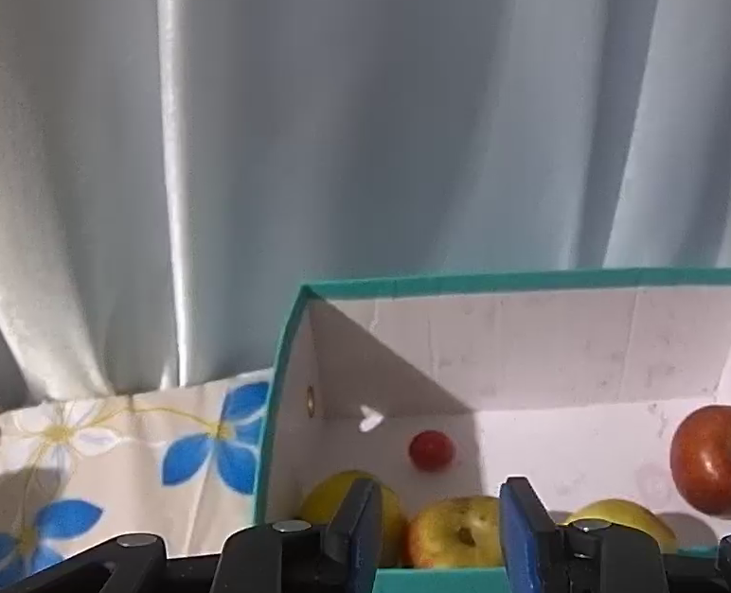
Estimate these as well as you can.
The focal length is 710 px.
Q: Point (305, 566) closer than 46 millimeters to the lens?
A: no
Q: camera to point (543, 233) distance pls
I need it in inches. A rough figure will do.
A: 21 inches
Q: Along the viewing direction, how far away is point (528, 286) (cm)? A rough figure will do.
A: 42 centimeters
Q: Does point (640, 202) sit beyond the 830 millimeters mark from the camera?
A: no
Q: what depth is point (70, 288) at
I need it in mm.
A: 442 millimeters
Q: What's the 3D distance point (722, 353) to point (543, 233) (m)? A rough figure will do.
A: 0.17 meters
